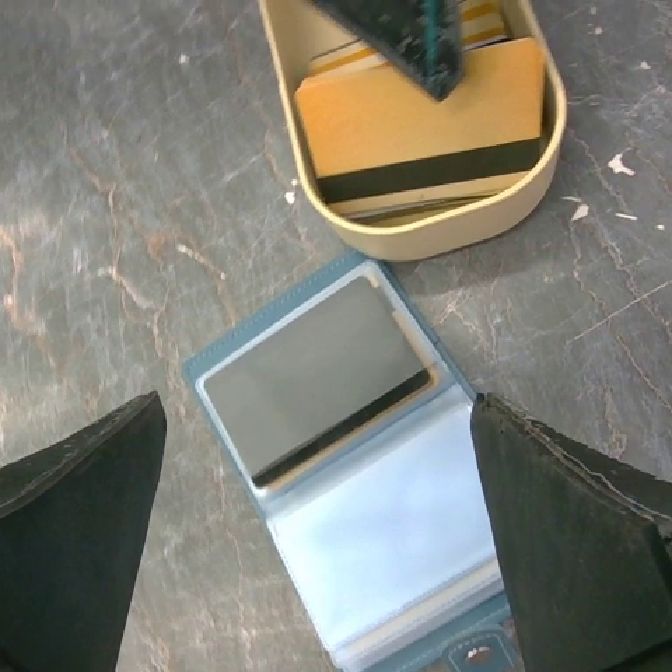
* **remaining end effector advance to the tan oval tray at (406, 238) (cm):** 9
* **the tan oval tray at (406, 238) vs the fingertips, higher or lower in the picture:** higher
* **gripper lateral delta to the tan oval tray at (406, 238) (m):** right: 0.03
